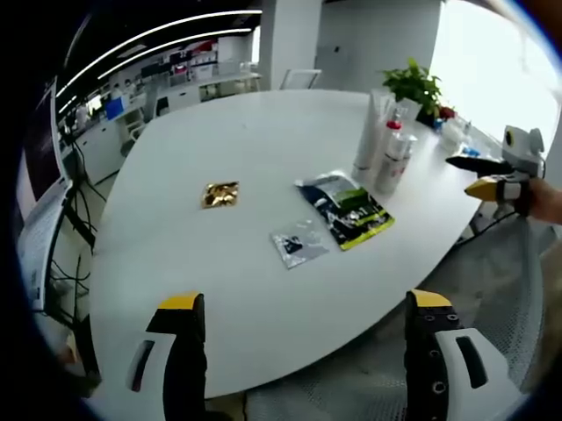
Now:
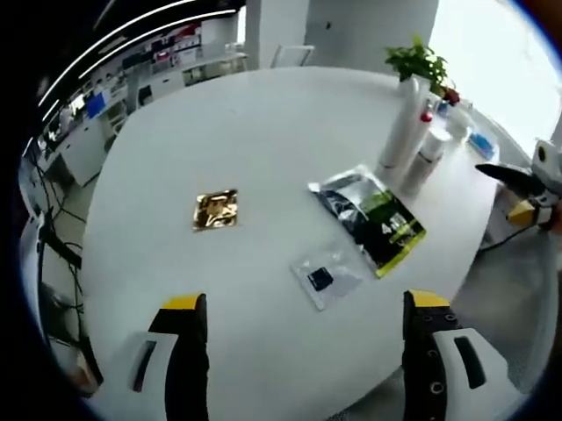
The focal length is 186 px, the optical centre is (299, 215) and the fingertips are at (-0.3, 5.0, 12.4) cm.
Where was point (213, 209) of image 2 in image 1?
[218, 194]
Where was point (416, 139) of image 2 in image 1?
[385, 144]
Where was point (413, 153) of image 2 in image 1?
[383, 156]
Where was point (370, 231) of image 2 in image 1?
[340, 216]
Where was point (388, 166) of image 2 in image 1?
[362, 167]
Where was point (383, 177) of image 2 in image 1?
[358, 178]
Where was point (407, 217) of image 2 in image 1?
[377, 208]
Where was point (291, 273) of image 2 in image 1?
[270, 240]
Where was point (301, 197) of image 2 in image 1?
[288, 189]
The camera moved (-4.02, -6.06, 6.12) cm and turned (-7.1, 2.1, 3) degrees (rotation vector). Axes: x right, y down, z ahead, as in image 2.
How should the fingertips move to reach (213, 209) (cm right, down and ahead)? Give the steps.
In image 1: (218, 194)
Lens distortion: small
Corrected for the turn = (218, 194) rotated by (7.1, -2.1, -3) degrees = (206, 174)
Shift in y = 174 - 209 = -35 px
Pixels from centre = 174 - 215 = -41 px
Depth = (focal length · move down - pixels from centre · move ahead) / shift = (186 · (-6.06) - (-41) · 6.12) / (-35) = (-1127.16 - (-250.92)) / (-35) = -876.24 / (-35) = 25.0 cm
Right of the camera ≈ -12.5 cm
Down from the camera ≈ -0.8 cm
From the fingertips = (right, down, depth) - fingertips = (-12.5, -0.8, 25.0) - (-0.3, 5.0, 12.4) = (-12.2, -5.8, 12.6) cm
Would closing now pinch that exact spot? no
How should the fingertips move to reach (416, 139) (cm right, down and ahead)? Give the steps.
In image 1: (385, 144)
Lens distortion: too large to triangulate
Depth by eye ≈ 22.7 cm
Right of the camera ≈ 18.0 cm
Down from the camera ≈ -11.8 cm
From the fingertips = (right, down, depth) - fingertips = (18.0, -11.8, 22.7) - (-0.3, 5.0, 12.4) = (18.3, -16.8, 10.3) cm
Would closing now pinch that exact spot? no
